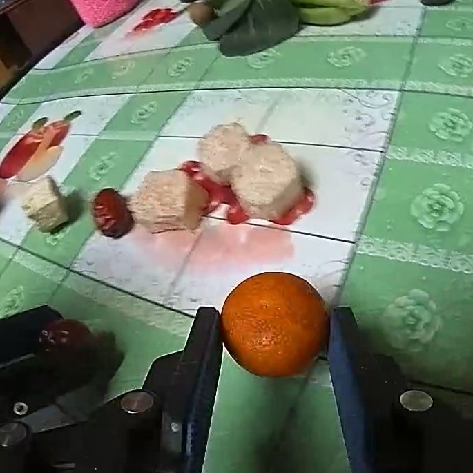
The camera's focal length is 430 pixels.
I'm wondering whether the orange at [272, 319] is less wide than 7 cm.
Yes.
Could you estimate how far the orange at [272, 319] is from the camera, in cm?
Approx. 10.9 cm.
